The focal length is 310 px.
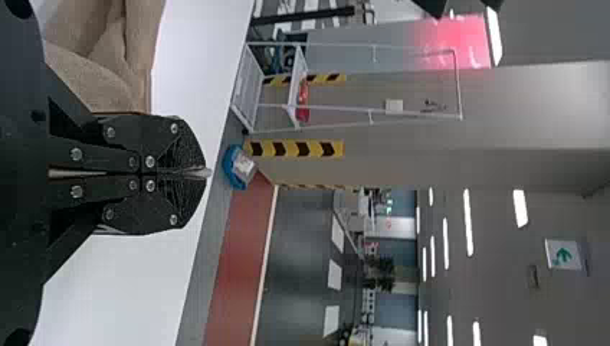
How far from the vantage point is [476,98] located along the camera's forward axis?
85.59 inches

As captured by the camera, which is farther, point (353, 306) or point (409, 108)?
point (353, 306)

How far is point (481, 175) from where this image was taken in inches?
94.08

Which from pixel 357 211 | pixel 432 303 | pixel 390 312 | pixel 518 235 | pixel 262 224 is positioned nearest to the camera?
pixel 262 224

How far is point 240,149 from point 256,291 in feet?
4.567

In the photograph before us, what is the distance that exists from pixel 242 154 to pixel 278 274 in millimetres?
1692

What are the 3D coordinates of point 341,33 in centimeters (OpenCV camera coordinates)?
(28.2, -121.3, 274.4)

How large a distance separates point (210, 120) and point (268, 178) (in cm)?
236.9

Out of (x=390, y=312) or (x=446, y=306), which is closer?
(x=446, y=306)

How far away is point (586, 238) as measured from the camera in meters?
2.479

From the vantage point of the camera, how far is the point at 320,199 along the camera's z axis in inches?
213.71

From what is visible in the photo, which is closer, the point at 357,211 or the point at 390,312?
the point at 357,211

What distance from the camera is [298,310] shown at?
418.4 centimetres

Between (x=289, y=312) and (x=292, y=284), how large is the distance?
1.064 ft

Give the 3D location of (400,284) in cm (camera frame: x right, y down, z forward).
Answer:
(384.4, 476.9, 1315.8)

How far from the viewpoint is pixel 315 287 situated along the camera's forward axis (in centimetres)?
519.1

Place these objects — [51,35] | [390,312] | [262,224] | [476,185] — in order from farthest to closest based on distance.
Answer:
[390,312]
[262,224]
[476,185]
[51,35]

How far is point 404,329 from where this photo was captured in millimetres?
12575

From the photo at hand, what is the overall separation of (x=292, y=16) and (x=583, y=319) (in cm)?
328.2

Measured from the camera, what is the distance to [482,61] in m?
2.340

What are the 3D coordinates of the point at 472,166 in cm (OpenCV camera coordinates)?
(119.0, -3.8, 227.2)

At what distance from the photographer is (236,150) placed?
7.307ft

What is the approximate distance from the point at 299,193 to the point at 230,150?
2078 millimetres
